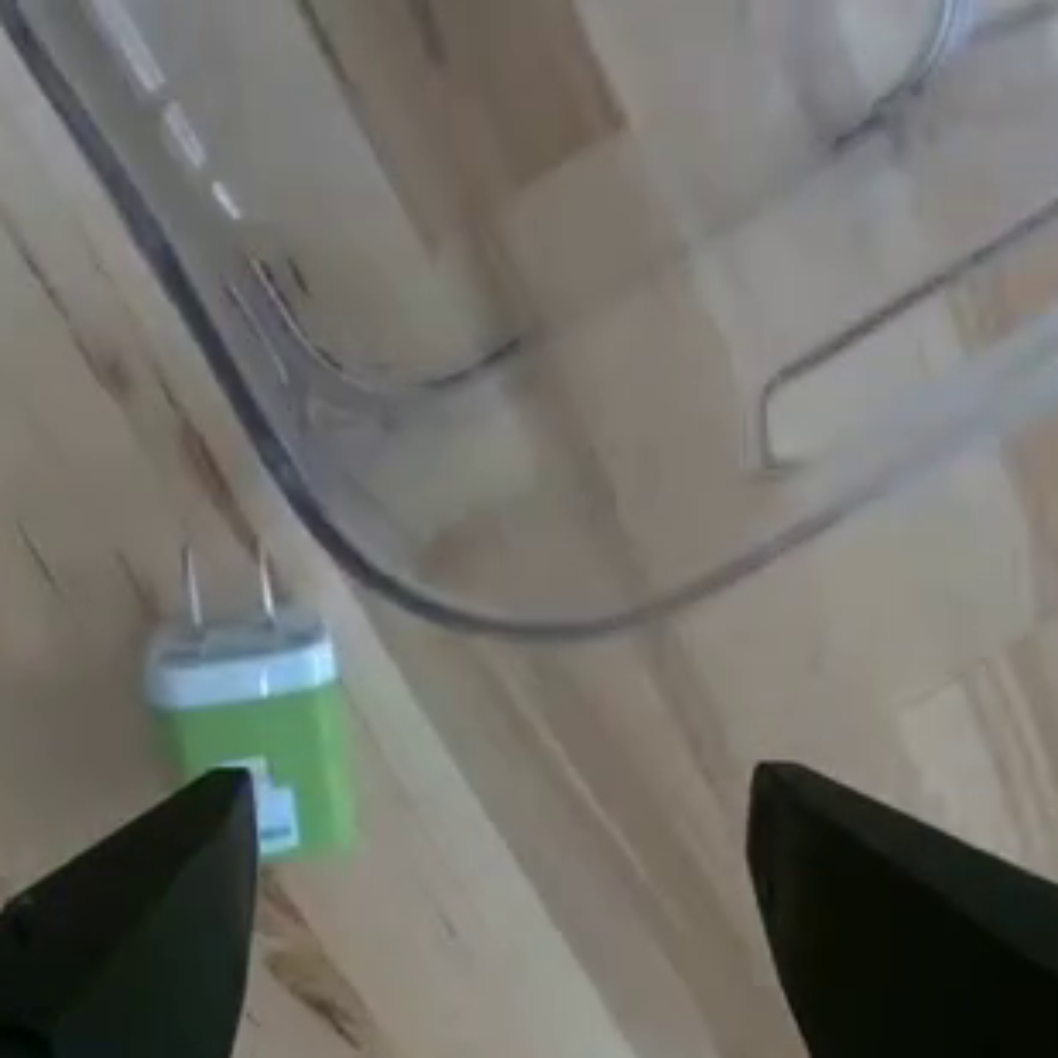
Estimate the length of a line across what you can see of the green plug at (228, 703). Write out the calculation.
Physical size ≈ 3.1 cm
Edges: (155, 713), (342, 689)
Apparent size = √((342 - 155)² + (713 - 689)²) = 189 px
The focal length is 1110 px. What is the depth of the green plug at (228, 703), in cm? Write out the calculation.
Depth = focal length · physical size / apparent size = 1110 · 3.1 / 189 = 18.2 cm
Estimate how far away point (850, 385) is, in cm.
22.5
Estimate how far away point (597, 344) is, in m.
0.21
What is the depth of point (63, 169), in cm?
18.8
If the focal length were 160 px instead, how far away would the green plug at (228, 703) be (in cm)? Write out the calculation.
Depth = focal length · physical size / apparent size = 160 · 3.1 / 189 = 2.6 cm
